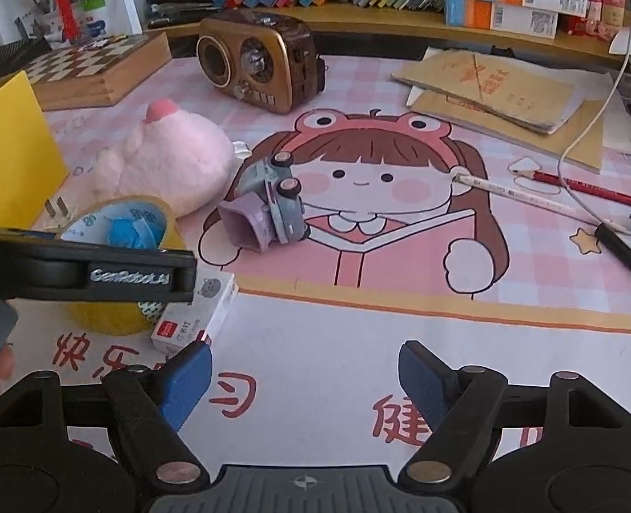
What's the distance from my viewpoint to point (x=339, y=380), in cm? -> Its depth is about 21.2 cm.
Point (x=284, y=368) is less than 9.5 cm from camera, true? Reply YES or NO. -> NO
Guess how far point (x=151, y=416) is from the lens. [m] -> Around 0.071 m.
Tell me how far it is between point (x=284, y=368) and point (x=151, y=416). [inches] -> My estimate is 5.9 in.
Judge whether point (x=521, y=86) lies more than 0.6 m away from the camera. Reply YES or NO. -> NO
